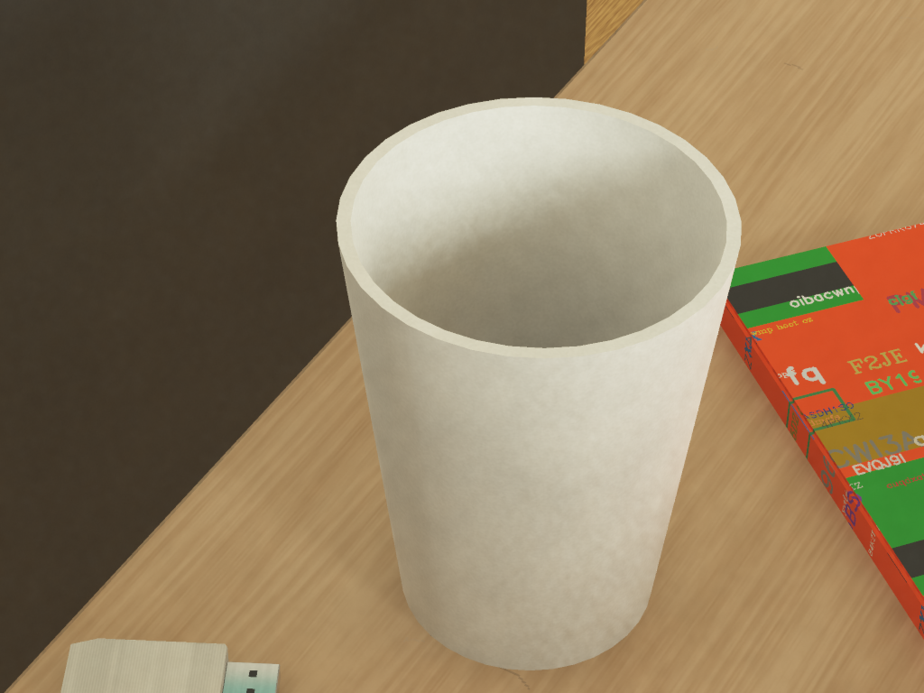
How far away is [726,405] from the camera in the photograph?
68.0 centimetres

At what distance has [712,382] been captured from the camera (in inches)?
27.03

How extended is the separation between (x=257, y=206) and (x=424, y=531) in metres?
0.325

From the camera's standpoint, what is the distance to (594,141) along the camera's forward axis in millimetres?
596

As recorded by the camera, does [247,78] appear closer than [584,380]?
No

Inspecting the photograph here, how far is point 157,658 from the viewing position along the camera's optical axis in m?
0.604

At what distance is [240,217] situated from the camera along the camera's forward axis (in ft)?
2.925

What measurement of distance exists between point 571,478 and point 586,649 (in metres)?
0.066

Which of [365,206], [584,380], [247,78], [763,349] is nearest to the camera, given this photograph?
[584,380]

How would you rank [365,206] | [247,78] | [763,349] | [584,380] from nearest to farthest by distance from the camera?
1. [584,380]
2. [365,206]
3. [763,349]
4. [247,78]

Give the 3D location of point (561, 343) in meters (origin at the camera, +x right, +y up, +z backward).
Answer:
(0.023, 0.001, -0.629)

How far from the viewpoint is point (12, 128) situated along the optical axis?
75.3 cm

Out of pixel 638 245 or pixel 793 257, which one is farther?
pixel 793 257

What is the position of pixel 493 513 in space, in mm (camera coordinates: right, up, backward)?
(7, -35, -573)

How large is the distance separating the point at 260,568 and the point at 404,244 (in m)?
0.092

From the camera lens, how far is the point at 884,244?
712 mm

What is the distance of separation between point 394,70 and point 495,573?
15.57 inches

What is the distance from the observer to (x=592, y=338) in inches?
24.61

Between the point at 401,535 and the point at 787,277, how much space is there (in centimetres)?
14.9

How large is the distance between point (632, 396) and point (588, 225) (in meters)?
0.070

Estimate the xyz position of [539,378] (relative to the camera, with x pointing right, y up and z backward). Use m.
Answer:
(0.015, -0.006, -0.538)

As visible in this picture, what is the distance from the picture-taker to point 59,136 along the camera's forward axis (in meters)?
0.776

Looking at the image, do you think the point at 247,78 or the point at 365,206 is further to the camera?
the point at 247,78
